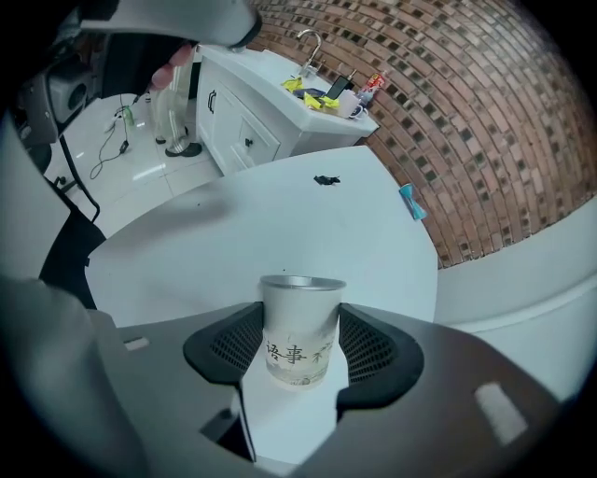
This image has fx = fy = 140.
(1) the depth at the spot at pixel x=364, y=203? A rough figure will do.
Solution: About 30 cm
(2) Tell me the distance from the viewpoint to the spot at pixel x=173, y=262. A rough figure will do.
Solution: About 11 cm
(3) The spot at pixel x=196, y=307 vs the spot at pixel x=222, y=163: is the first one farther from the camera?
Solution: No
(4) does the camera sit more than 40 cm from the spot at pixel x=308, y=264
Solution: No
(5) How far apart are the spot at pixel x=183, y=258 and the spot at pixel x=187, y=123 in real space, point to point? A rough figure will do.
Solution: About 156 cm
